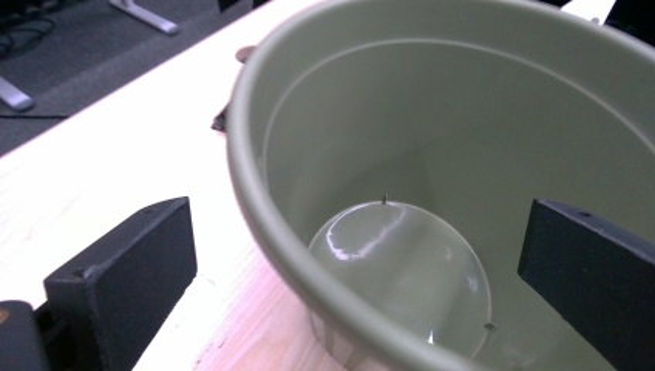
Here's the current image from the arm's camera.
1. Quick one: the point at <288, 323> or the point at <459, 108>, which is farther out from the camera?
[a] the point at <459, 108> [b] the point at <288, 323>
[b] the point at <288, 323>
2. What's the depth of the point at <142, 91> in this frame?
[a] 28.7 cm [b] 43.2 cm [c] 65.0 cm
[b] 43.2 cm
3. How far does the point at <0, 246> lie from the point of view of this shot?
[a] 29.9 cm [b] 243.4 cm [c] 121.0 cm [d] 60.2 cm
[a] 29.9 cm
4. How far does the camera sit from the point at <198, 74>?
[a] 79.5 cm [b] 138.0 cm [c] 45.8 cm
[c] 45.8 cm
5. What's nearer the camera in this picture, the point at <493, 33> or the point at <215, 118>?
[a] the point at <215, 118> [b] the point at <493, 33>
[b] the point at <493, 33>
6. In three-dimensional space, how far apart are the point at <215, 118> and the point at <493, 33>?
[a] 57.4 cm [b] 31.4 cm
[b] 31.4 cm
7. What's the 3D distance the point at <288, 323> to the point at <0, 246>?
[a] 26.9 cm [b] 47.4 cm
[a] 26.9 cm
